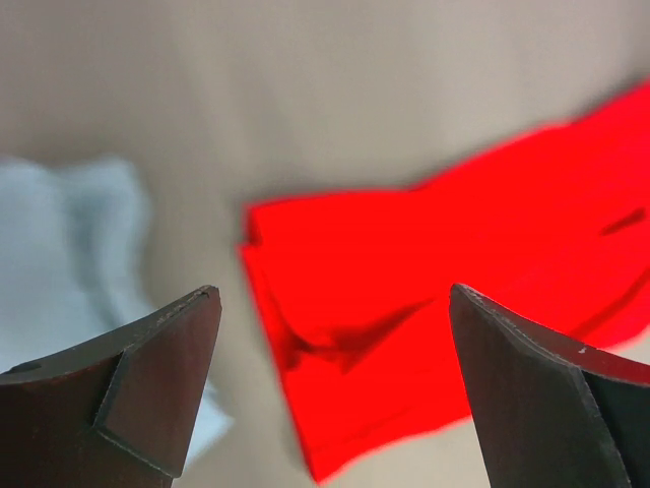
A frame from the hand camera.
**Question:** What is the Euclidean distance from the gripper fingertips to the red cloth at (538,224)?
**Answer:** About 9.4 in.

